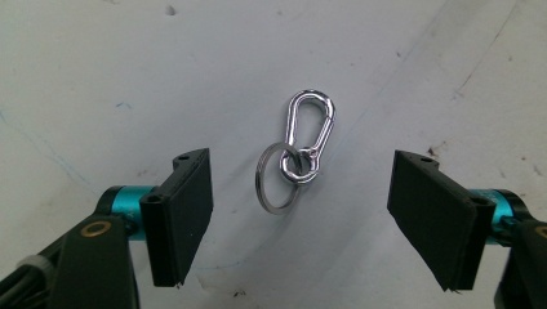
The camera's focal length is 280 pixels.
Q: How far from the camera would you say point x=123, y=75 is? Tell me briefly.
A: Point x=123, y=75 lies at roughly 0.137 meters from the camera.
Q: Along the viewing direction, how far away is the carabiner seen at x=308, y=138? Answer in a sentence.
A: The distance between the camera and the carabiner seen at x=308, y=138 comes out to 0.138 meters.
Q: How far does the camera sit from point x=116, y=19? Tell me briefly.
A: The distance between the lens and point x=116, y=19 is 0.145 meters.
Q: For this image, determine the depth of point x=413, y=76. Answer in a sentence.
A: From where the picture was taken, point x=413, y=76 is about 0.155 meters away.
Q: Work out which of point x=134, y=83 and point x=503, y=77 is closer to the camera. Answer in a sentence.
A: Comparing point x=134, y=83 and point x=503, y=77, the smaller distance from the camera belongs to point x=134, y=83.
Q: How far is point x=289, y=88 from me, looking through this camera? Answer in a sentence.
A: From the viewpoint of this photo, point x=289, y=88 is 0.145 meters away.
